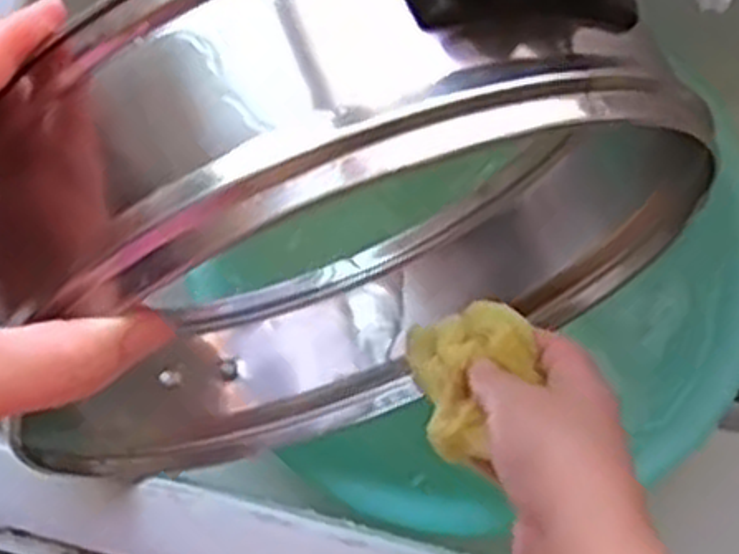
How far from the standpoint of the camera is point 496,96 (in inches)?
12.20

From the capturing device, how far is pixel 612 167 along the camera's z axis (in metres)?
0.506

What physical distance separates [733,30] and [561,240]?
219mm

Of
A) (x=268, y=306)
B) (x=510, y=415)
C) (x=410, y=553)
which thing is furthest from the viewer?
(x=268, y=306)

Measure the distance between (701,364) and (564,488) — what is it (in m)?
0.212

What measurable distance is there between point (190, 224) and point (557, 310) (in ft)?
0.912

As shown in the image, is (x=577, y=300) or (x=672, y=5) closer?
(x=577, y=300)

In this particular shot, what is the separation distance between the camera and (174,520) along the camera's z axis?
48.8 centimetres

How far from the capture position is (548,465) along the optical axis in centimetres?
41.2

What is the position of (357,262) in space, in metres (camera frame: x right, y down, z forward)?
(-0.006, -0.008, 0.585)

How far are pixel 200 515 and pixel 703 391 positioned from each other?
26.6 centimetres

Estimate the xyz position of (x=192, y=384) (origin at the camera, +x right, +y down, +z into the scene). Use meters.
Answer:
(-0.084, 0.051, 0.536)

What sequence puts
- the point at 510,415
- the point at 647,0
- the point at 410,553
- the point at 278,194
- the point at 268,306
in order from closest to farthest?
1. the point at 278,194
2. the point at 510,415
3. the point at 410,553
4. the point at 268,306
5. the point at 647,0

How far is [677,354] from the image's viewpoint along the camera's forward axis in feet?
1.946

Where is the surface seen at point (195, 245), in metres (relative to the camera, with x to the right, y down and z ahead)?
(-0.047, -0.008, 0.305)

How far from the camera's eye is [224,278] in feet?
2.009

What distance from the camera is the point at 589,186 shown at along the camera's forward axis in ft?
1.694

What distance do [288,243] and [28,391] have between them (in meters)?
0.320

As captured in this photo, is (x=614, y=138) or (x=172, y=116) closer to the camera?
(x=172, y=116)

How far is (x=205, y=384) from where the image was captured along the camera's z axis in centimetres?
53.8

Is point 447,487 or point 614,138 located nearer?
point 614,138

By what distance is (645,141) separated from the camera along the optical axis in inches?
19.31

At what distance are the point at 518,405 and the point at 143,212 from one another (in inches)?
7.71
